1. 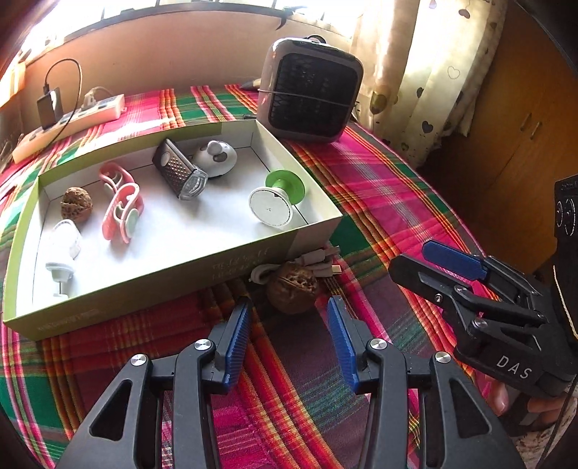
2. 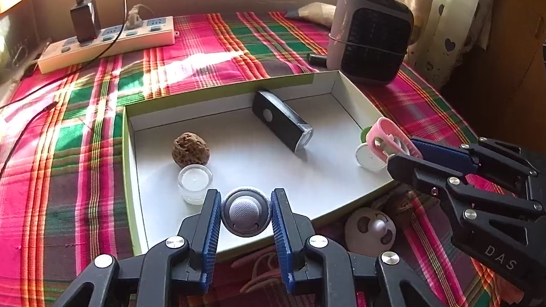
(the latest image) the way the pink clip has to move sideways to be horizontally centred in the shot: left.
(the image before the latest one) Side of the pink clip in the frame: left.
